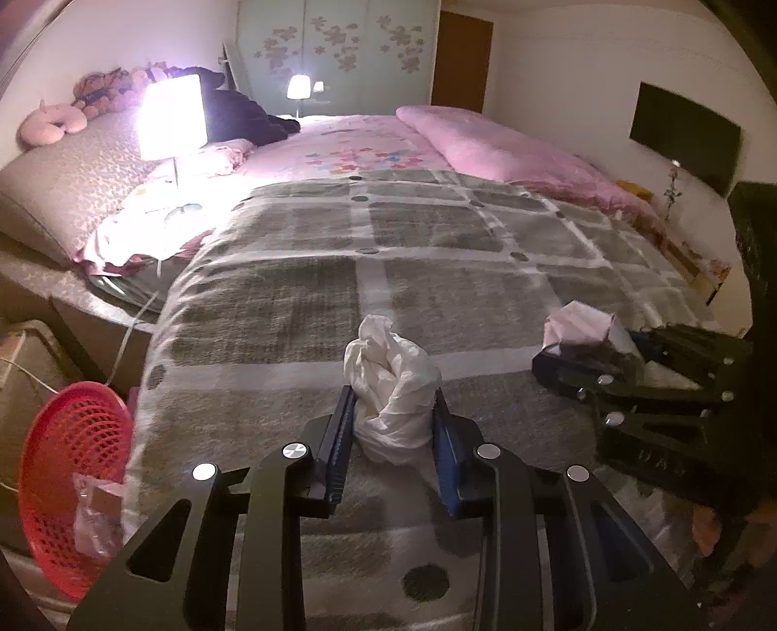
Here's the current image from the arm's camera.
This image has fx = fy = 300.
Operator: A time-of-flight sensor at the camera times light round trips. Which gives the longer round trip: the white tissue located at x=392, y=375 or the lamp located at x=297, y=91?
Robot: the lamp
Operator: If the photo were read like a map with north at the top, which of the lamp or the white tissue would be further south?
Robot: the white tissue
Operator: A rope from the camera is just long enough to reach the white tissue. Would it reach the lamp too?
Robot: no
